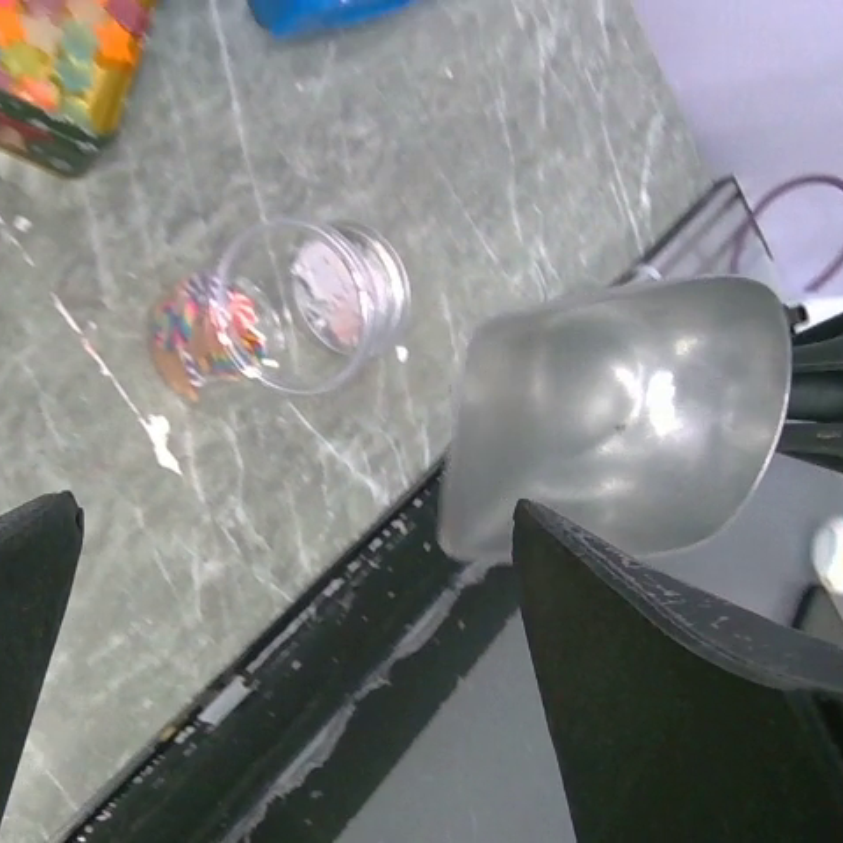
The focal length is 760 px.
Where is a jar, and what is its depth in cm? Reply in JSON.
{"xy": [280, 317], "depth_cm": 45.9}
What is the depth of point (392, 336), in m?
0.502
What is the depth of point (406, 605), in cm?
48.8
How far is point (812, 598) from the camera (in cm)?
73.4
